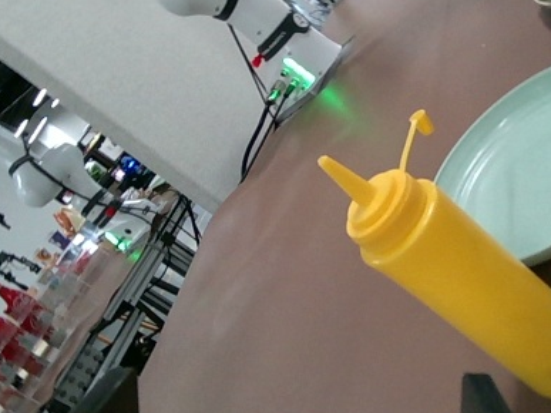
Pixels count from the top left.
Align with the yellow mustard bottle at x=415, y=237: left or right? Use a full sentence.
With respect to the fingers, the yellow mustard bottle is located on the right.
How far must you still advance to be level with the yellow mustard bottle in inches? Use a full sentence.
Measured along the approach axis, the fingertips are short of the yellow mustard bottle by 2.8 in.
